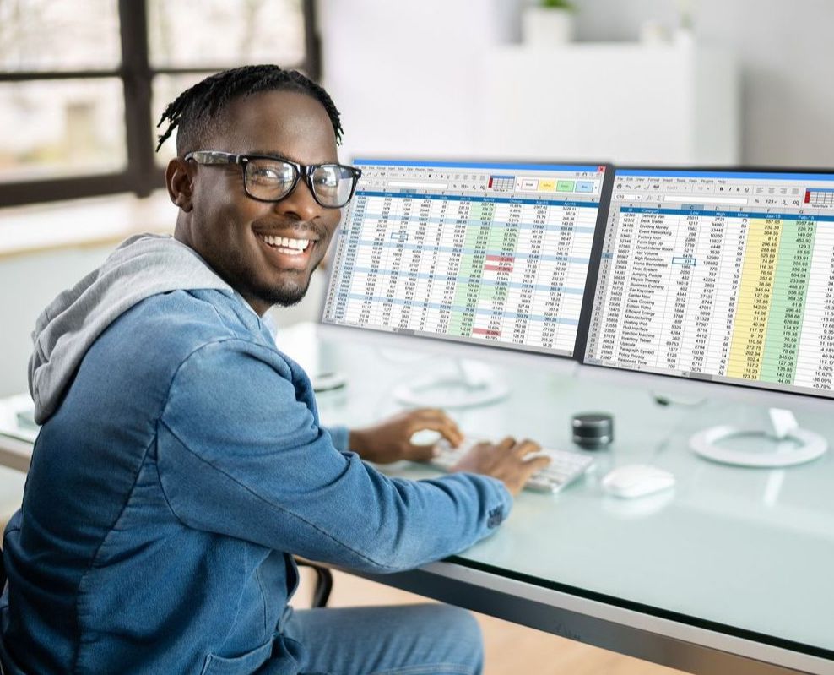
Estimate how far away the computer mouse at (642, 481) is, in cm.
155.0
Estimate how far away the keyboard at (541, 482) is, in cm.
164.2
